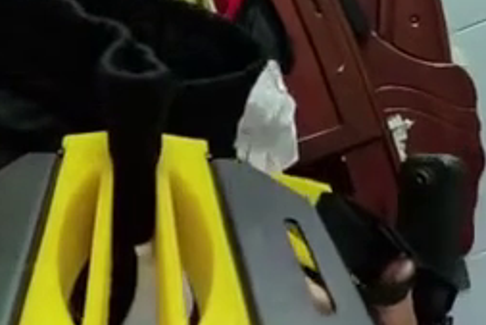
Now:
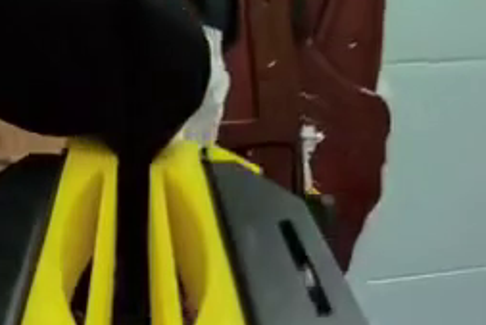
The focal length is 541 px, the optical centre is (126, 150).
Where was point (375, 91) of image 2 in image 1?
[451, 62]
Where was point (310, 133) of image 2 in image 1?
[398, 122]
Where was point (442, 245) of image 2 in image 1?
out of view
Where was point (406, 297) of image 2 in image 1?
out of view
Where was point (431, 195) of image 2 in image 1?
out of view
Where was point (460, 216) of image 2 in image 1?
out of view
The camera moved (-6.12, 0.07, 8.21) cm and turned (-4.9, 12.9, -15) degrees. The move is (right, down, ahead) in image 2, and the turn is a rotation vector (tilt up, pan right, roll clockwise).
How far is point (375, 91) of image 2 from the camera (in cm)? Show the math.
Match in image 1: (451, 62)
Lens distortion: too large to triangulate
Estimated depth ~ 141.8 cm
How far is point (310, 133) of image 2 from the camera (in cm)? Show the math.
Match in image 1: (398, 122)
Lens distortion: too large to triangulate
Estimated depth ~ 137.7 cm
